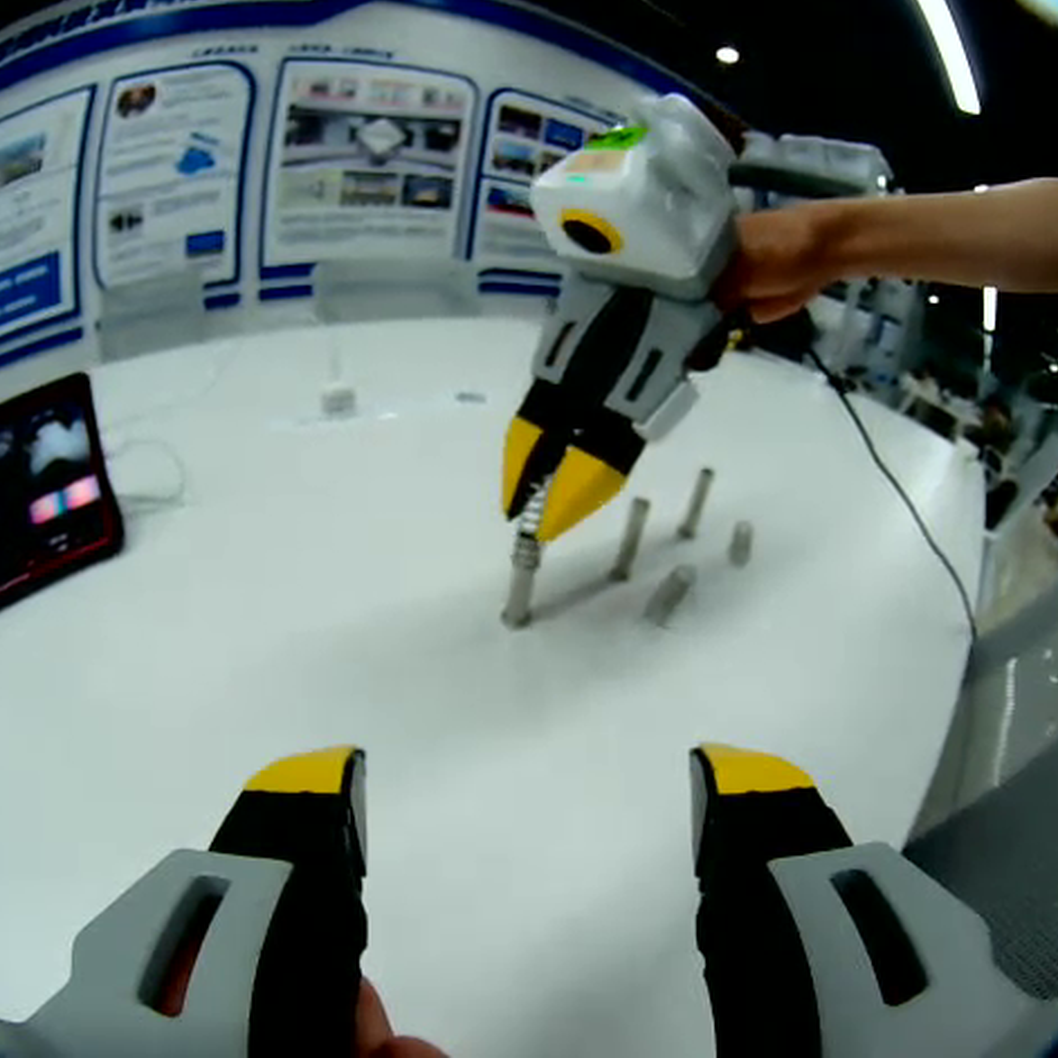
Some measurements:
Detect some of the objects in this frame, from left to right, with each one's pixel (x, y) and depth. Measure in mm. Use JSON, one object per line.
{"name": "gray chair", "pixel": [158, 313], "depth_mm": 1246}
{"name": "white power adapter", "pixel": [338, 398], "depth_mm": 451}
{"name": "gray chair", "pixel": [358, 288], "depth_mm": 941}
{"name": "gray metal cylinder", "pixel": [515, 614], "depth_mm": 258}
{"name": "blue white poster", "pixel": [526, 133], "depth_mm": 1790}
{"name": "gray metal cylinder", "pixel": [639, 513], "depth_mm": 282}
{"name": "gray metal cylinder", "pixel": [668, 596], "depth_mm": 286}
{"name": "gray metal cylinder", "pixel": [740, 549], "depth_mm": 343}

